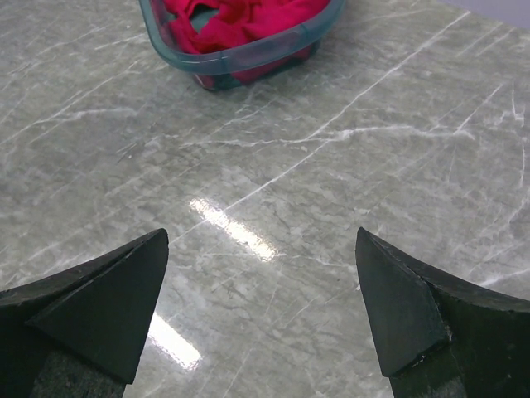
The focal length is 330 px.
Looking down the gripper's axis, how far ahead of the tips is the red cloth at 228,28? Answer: approx. 16.0in
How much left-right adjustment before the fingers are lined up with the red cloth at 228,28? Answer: left: 2.3in
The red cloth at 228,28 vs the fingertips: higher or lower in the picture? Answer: higher
